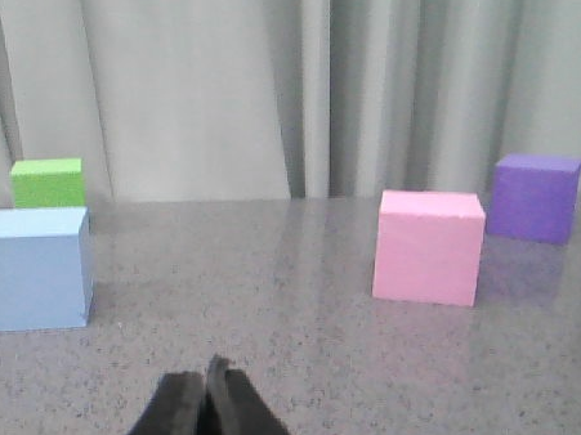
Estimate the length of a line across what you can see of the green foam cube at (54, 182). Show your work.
Real span: about 6.1 cm
Endpoints: (12, 184), (84, 182)
Span in the image = sqrt((84 - 12)^2 + (184 - 182)^2) = 72 px
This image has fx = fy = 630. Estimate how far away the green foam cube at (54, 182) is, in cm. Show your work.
Depth = focal length * real span / span in the image = 630 * 6.1 / 72 = 53.4 cm
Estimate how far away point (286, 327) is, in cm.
38.7
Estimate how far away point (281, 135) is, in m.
0.69
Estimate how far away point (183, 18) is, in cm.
64.9
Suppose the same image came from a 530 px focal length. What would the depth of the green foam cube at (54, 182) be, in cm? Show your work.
Depth = focal length * real span / span in the image = 530 * 6.1 / 72 = 44.9 cm
